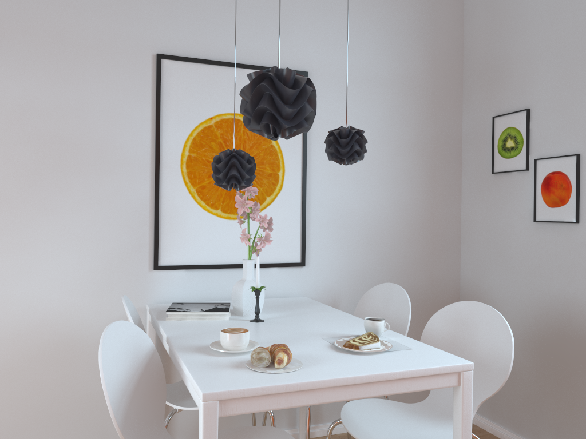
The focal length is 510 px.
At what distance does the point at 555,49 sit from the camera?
98.5 inches

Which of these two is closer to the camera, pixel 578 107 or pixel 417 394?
pixel 578 107

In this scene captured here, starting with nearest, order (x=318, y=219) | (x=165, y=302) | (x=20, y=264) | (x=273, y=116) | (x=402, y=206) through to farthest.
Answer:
(x=273, y=116) → (x=20, y=264) → (x=165, y=302) → (x=318, y=219) → (x=402, y=206)

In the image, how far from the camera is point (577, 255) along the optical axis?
238 centimetres

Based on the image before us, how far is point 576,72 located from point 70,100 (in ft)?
7.77

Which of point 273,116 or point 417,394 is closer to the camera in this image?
point 273,116

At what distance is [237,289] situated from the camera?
7.22 ft

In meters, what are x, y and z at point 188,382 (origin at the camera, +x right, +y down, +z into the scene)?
(-0.26, 0.48, 1.46)

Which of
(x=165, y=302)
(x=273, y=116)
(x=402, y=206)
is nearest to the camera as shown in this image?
(x=273, y=116)

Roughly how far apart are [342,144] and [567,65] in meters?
1.28

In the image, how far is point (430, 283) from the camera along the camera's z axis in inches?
120

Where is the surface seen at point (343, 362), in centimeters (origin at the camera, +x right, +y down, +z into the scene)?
(20, 45, 152)

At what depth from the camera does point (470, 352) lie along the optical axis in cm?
200

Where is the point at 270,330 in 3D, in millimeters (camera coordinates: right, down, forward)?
(-28, 443, 1919)

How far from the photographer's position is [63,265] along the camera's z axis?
2333 mm

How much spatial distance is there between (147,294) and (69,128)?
861 mm

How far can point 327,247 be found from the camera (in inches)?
110

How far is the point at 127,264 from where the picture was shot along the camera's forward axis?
2.43m

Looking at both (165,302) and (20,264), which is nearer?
(20,264)

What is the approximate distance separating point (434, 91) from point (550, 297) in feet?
4.37

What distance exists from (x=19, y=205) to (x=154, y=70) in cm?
89

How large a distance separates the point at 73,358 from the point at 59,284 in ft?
1.16

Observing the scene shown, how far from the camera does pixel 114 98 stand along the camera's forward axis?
241 cm
